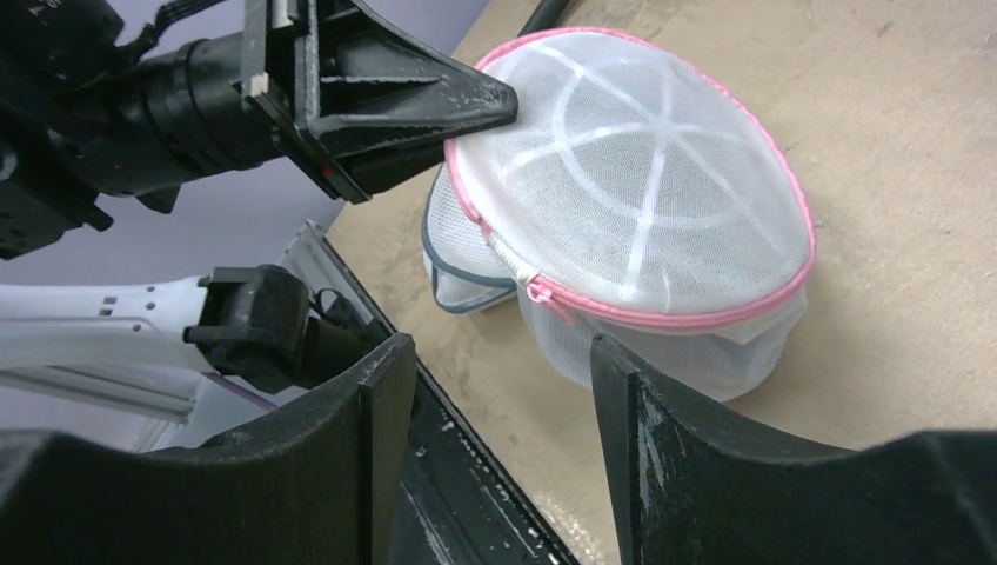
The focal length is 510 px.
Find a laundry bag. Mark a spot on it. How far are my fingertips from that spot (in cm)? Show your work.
Where the fingertips would meet: at (502, 343), depth ≈ 15.0 cm
Laundry bag: at (631, 199), depth ≈ 19.7 cm
Ahead = object depth - fingertip depth = 19.7 - 15.0 = 4.7 cm
Right of the fingertips ≈ 4.9 cm
Down from the fingertips ≈ -5.1 cm
Total distance = √(ahead² + right² + down²) = √(4.7² + 4.9² + (-5.1)²) = 8.5 cm
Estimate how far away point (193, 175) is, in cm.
24.6
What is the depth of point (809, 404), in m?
0.26
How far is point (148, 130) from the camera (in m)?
0.22
